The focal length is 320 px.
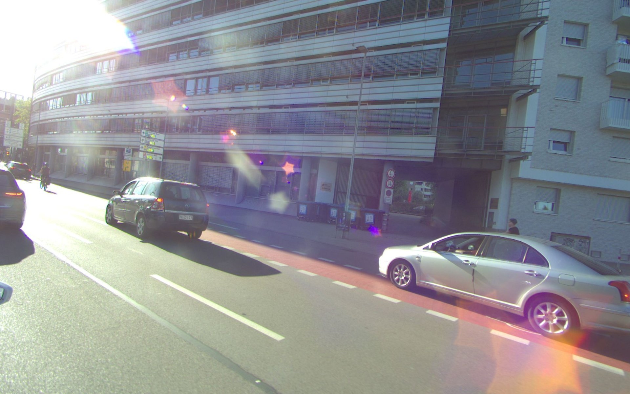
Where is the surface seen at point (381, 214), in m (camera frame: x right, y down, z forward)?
(3.94, 0.50, 19.52)

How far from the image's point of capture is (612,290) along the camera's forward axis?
460 centimetres

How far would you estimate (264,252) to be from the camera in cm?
937

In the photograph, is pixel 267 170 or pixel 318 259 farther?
pixel 267 170

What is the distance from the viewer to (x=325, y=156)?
21730 mm

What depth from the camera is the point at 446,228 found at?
26.2 meters

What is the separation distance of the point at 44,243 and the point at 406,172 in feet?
72.4

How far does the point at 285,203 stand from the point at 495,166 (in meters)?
13.9

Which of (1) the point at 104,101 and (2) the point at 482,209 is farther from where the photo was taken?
(1) the point at 104,101

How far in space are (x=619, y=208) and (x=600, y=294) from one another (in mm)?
18468

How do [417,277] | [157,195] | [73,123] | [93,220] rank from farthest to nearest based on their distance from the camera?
[73,123], [93,220], [157,195], [417,277]

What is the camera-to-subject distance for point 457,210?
2380 cm

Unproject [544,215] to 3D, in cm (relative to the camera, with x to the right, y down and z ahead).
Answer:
(1249, 50, 1772)

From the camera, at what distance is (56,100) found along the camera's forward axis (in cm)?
4330

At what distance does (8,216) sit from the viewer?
21.9 feet

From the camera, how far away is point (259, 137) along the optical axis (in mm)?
24404

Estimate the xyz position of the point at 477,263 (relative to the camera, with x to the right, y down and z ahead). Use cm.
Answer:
(294, 101, 589)

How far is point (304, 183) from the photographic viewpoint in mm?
22918

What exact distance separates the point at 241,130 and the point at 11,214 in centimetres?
1972

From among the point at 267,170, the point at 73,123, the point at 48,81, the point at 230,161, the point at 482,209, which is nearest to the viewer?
the point at 482,209

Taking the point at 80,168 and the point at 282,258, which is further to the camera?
the point at 80,168

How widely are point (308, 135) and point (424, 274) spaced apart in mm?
16960

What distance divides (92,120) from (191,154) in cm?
1740
